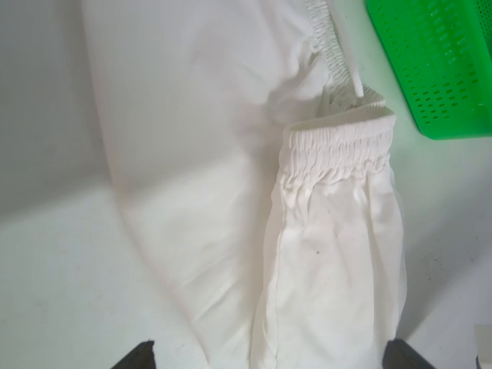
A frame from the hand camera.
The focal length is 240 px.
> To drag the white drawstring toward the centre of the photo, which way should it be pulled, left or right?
Left
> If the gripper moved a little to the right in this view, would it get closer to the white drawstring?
Yes
